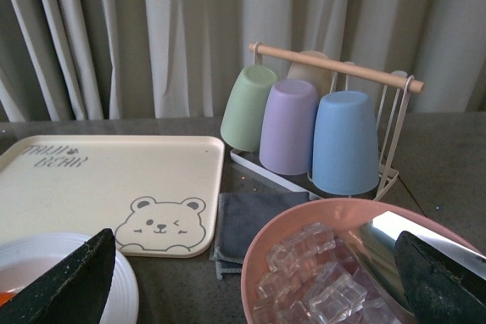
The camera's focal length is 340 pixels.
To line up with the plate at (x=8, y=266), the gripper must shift left.
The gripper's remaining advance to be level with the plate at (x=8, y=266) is 0.175 m.
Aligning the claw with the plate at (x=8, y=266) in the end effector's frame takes 0.241 m left and 0.201 m down.
